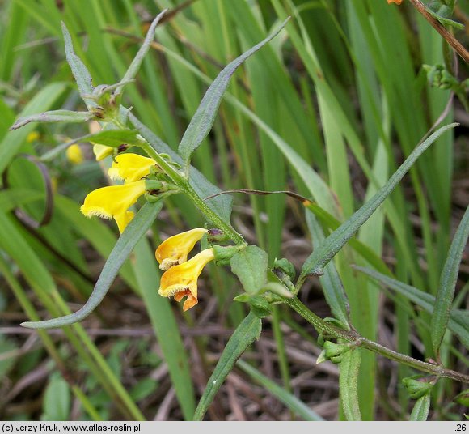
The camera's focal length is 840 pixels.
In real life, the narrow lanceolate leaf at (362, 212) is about 5.0 cm long.
